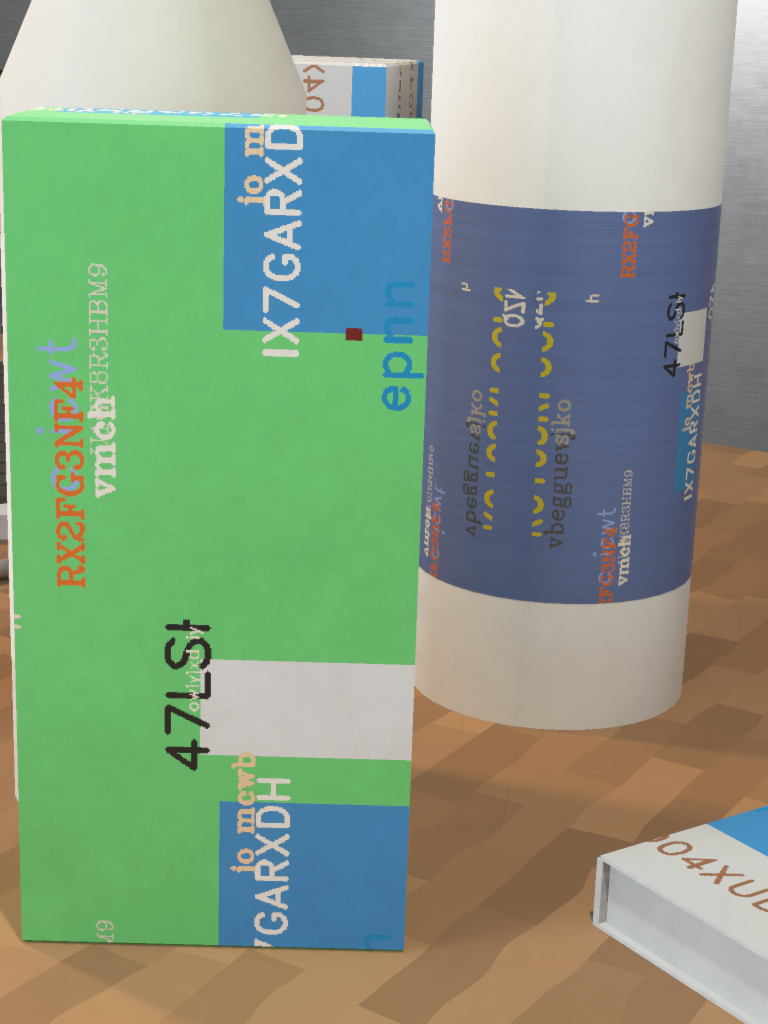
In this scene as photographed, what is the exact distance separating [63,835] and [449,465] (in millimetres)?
184

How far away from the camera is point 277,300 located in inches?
14.45

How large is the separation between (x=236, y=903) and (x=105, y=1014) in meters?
0.040

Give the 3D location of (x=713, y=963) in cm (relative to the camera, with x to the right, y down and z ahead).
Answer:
(7.2, 9.9, 39.2)

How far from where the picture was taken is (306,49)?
2927 mm

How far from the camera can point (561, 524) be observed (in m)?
0.521

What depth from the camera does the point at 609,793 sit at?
1.624 feet

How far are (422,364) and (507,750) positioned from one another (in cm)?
18.4

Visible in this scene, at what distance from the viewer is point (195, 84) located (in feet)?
1.343

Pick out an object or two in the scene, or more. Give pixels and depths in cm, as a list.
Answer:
- box [215,520]: 37.9 cm

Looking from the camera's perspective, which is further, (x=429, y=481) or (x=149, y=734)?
(x=429, y=481)

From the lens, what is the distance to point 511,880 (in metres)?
0.443

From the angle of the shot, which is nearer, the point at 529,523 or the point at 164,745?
the point at 164,745

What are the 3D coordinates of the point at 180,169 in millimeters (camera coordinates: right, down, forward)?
(-41, -69, 360)

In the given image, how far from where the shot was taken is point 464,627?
0.541 metres

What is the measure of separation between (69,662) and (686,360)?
22.0cm

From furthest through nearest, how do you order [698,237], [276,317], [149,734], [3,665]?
[3,665] → [698,237] → [149,734] → [276,317]

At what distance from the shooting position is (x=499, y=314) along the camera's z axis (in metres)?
0.511
